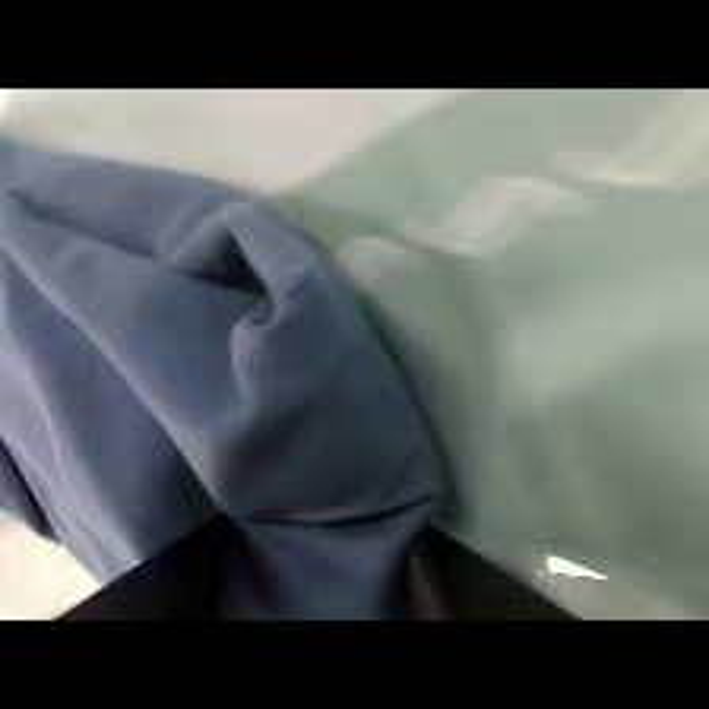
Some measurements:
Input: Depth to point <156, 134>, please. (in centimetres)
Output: The depth is 18.2 cm.
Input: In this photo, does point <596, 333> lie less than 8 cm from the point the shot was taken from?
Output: no
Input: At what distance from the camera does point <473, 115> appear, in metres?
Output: Approximately 0.114 m.
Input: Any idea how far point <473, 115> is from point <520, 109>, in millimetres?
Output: approx 9 mm
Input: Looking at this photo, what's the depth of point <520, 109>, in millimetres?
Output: The depth is 108 mm.
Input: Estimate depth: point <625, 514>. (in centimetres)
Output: Around 12.7 cm.
